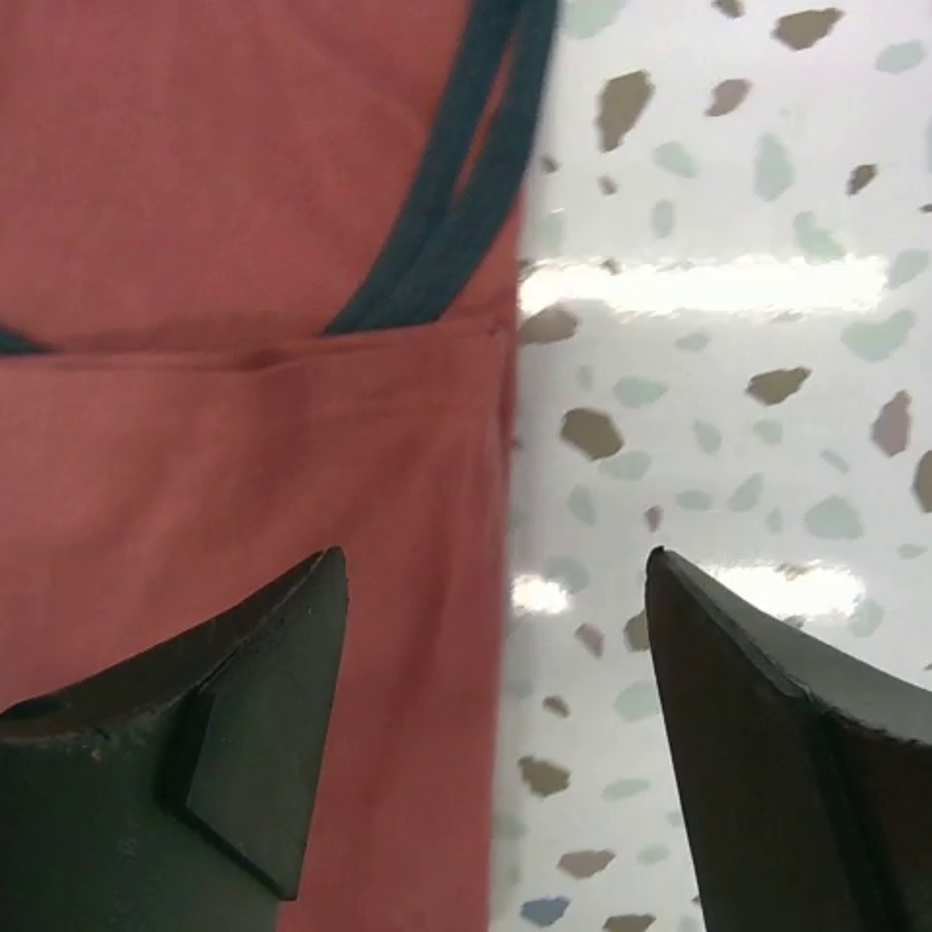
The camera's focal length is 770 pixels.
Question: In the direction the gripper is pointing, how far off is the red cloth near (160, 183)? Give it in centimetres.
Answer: 15.2

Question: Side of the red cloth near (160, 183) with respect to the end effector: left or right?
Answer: left

